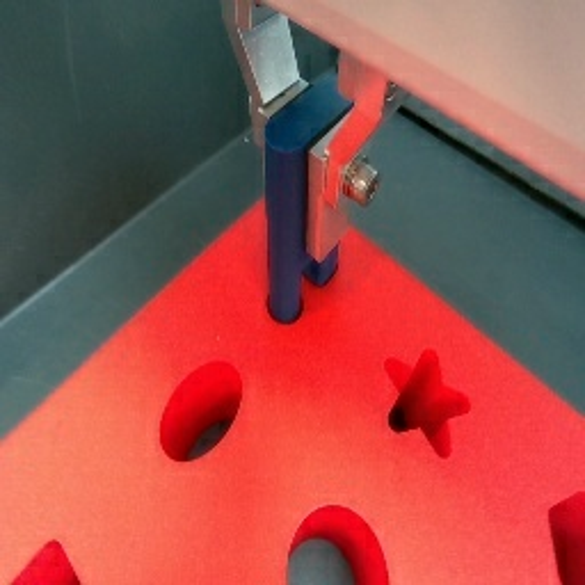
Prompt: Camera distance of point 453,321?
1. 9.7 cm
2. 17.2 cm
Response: 2. 17.2 cm

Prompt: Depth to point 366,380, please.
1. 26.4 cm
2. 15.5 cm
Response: 2. 15.5 cm

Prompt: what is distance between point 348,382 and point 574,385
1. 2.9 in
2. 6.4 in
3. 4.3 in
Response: 2. 6.4 in

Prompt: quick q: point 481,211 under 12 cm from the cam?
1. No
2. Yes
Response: 1. No

